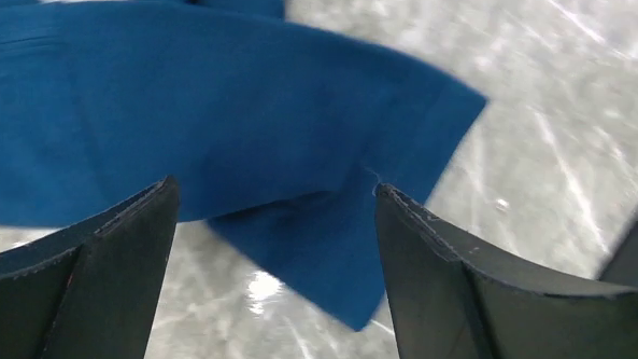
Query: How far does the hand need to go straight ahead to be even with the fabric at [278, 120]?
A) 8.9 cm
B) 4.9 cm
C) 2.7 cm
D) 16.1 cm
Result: B
